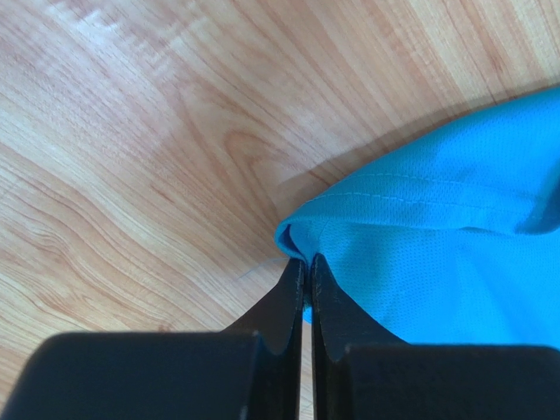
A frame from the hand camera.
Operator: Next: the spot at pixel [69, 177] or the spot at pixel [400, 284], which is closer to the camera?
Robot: The spot at pixel [69, 177].
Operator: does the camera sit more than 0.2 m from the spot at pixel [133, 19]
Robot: No.
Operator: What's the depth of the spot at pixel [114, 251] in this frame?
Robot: About 0.14 m.
